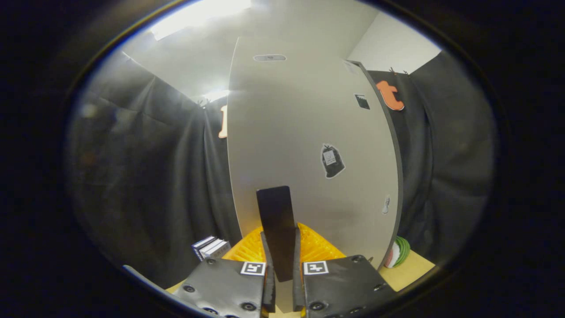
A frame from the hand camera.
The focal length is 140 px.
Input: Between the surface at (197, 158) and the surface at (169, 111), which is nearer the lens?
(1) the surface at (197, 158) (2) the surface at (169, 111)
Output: 2
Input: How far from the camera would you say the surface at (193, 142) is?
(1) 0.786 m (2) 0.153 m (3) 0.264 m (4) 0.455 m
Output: 1
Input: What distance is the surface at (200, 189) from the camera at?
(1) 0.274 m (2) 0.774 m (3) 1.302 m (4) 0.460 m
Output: 2
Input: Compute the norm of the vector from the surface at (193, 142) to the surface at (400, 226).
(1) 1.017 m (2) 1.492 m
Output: 2
